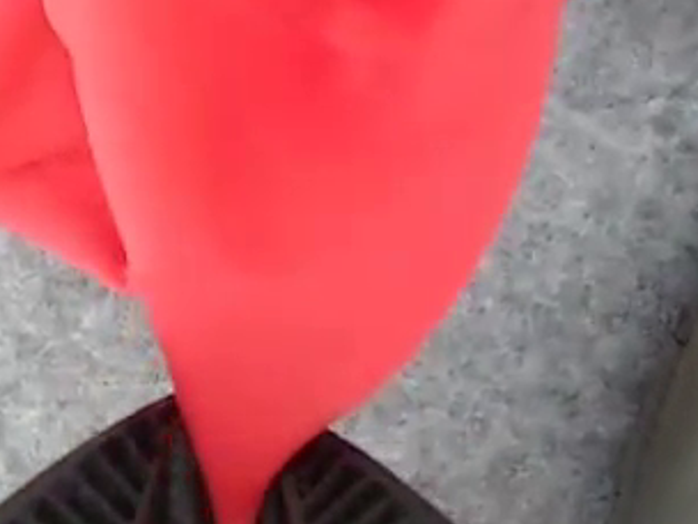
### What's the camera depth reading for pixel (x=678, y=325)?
~22.8 centimetres

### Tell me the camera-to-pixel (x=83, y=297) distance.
~22.0 centimetres

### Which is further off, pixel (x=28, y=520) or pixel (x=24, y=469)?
pixel (x=24, y=469)

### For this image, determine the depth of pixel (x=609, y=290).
~22.5 centimetres

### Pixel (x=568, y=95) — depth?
~20.9 centimetres

